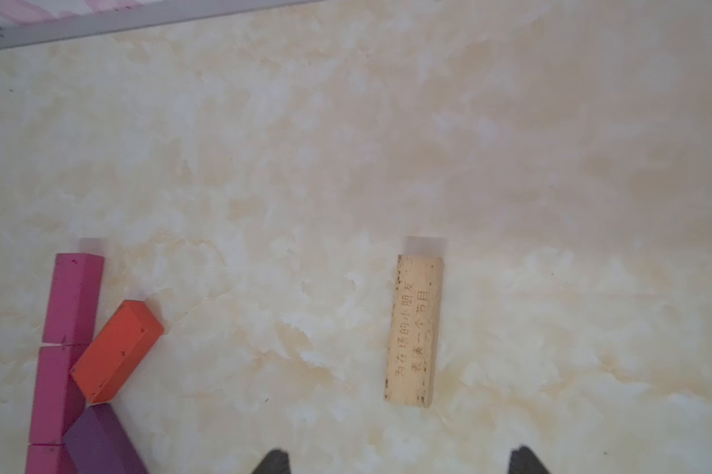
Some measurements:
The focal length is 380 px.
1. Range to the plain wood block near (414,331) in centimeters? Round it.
21 centimetres.
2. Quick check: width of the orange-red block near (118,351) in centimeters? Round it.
3 centimetres.
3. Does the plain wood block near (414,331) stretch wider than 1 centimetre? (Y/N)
Y.
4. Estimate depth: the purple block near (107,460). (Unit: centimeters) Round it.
24 centimetres.
